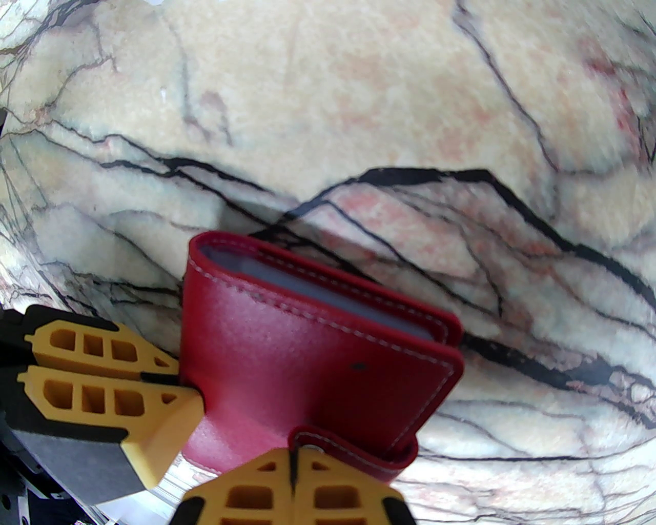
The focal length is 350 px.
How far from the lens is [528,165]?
0.200ft

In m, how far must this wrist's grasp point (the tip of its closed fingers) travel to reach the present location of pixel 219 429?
0.04

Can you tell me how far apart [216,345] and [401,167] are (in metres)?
0.07

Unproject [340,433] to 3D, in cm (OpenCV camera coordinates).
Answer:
(1.2, 4.7, 8.8)

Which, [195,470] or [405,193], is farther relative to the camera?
[195,470]

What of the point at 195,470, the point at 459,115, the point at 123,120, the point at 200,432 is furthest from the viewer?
the point at 195,470

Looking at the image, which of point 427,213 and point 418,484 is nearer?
point 427,213

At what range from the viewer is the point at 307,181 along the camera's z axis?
0.08 meters

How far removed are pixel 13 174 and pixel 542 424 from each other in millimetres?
275

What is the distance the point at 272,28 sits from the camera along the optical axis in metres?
0.07

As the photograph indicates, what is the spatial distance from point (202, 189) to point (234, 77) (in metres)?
0.03

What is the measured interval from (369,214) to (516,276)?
0.133 ft

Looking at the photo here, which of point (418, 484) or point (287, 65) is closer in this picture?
point (287, 65)

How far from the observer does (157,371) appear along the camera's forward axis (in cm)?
10.8

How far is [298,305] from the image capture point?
0.08m

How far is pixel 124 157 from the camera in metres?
0.10

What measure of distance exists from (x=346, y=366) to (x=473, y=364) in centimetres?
3.8

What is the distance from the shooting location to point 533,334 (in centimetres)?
7.3

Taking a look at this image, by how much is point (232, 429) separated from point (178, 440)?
0.02 metres

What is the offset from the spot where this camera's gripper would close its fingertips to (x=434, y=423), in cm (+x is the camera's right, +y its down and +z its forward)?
(4.2, 0.1, 0.4)

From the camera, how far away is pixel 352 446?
86 millimetres

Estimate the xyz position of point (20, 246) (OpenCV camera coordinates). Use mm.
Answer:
(-175, -12, 162)

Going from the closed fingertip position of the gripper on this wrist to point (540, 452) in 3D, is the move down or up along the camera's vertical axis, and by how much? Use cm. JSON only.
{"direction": "down", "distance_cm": 1.8}

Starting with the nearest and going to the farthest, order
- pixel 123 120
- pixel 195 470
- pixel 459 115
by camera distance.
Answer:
pixel 459 115 < pixel 123 120 < pixel 195 470

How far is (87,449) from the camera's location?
7.1cm

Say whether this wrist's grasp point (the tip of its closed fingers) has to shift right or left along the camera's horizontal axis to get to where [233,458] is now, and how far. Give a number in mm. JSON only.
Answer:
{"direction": "left", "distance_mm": 27}

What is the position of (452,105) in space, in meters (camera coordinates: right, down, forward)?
(0.034, -0.035, 0.063)
